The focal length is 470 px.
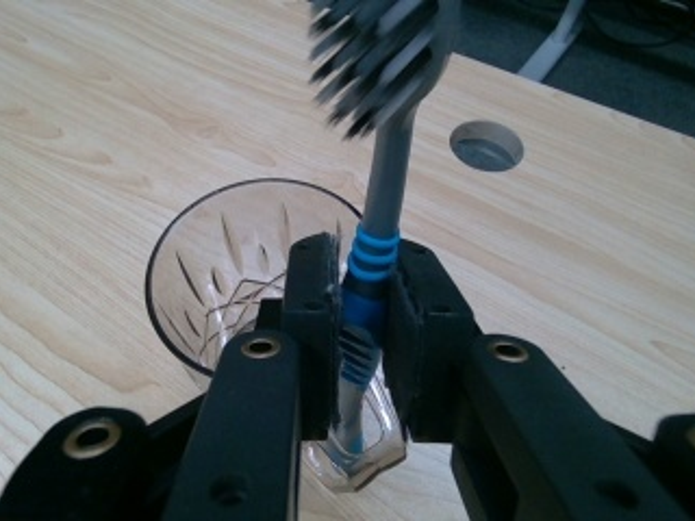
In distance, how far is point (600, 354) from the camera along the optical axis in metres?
0.25

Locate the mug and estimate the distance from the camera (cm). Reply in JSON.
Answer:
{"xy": [218, 270], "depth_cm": 19.5}

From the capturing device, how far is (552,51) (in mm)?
1455

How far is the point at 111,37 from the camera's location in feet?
1.26

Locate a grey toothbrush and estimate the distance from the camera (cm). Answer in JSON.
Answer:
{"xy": [378, 218], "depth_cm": 8.9}

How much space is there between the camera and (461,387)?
78mm

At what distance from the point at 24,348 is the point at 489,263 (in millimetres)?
257

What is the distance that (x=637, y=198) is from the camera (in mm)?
308

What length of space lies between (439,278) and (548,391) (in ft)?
0.10

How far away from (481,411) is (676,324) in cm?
24.7

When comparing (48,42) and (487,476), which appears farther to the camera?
(48,42)

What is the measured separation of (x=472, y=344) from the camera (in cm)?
7.7

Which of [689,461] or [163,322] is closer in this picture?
[689,461]

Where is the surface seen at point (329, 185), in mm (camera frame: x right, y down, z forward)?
(-12, -48, 305)

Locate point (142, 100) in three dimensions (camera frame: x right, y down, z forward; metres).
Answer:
(-0.153, -0.119, 0.342)

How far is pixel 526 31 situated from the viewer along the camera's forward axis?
1554 millimetres

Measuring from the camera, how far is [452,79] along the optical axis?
1.201 feet

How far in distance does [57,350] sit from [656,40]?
1907 millimetres

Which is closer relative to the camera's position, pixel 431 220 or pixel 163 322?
pixel 163 322
